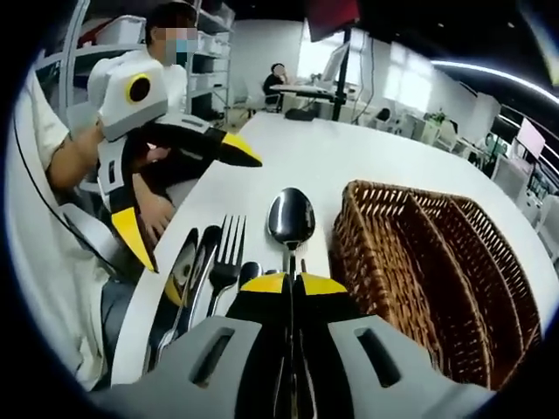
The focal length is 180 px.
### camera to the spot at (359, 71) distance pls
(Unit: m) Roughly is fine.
about 3.09 m

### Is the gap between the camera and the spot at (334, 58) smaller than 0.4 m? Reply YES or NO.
NO

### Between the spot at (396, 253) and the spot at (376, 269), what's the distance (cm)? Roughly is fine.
about 9 cm

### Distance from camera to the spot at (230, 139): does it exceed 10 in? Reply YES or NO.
NO

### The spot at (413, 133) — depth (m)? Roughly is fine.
about 3.32 m

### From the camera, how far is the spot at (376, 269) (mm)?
about 97 mm

